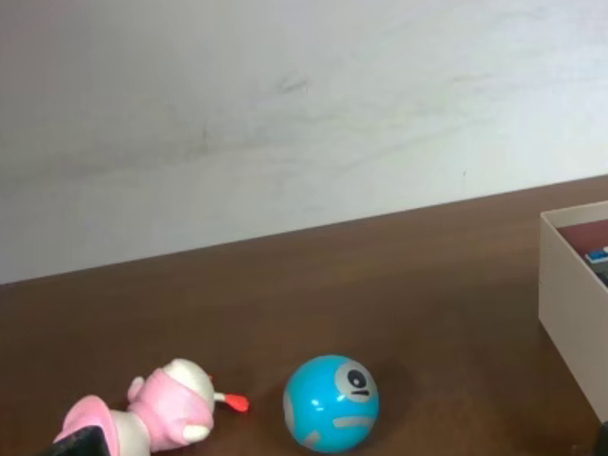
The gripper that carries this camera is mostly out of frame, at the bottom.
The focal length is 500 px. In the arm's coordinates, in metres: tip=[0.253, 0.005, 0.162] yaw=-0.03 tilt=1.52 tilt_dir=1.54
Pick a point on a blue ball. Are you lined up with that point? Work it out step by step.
Blue ball: pixel (330, 393)
Going straight down, the gripper lands: below the image
Error right in the image ~ -0.035 m
Error up in the image ~ 0.153 m
Image right, in the arm's axes = (cos(yaw), sin(yaw)) = (cos(-0.03), sin(-0.03)) = (1.000, -0.030)
Image up, in the arm's axes = (-sin(yaw), cos(yaw)) = (0.030, 1.000)
Move = error right * image right + error up * image up = -0.035 * (1.000, -0.030) + 0.153 * (0.030, 1.000) = (-0.030, 0.154) m
New position = tip + move = (0.253, 0.005) + (-0.030, 0.154) = (0.223, 0.159) m
Distance to move = sqrt((-0.030)**2 + 0.154**2) = 0.157 m
Lined up (within 0.02 m)? 0.157 >= 0.02, so no
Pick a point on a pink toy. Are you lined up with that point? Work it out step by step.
Pink toy: pixel (168, 421)
Going straight down, the gripper lands: below the image
Error right in the image ~ -0.145 m
Error up in the image ~ 0.169 m
Image right, in the arm's axes = (cos(yaw), sin(yaw)) = (cos(-0.03), sin(-0.03)) = (1.000, -0.030)
Image up, in the arm's axes = (-sin(yaw), cos(yaw)) = (0.030, 1.000)
Move = error right * image right + error up * image up = -0.145 * (1.000, -0.030) + 0.169 * (0.030, 1.000) = (-0.140, 0.173) m
New position = tip + move = (0.253, 0.005) + (-0.140, 0.173) = (0.113, 0.178) m
Distance to move = sqrt((-0.140)**2 + 0.173**2) = 0.223 m
Lined up (within 0.02 m)? 0.223 >= 0.02, so no
